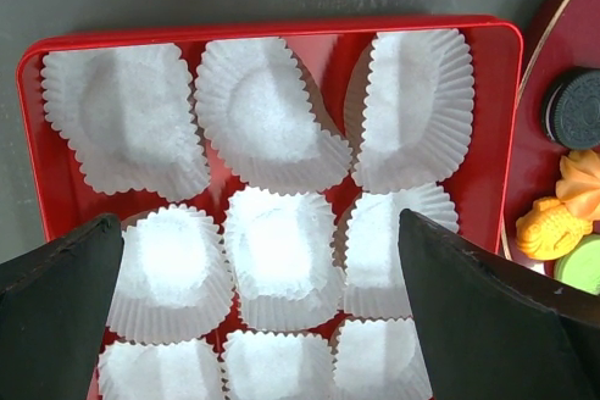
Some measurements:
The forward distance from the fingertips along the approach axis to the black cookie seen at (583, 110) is 11 centimeters.
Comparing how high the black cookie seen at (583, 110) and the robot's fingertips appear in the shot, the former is higher.
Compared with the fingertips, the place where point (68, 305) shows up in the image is lower.
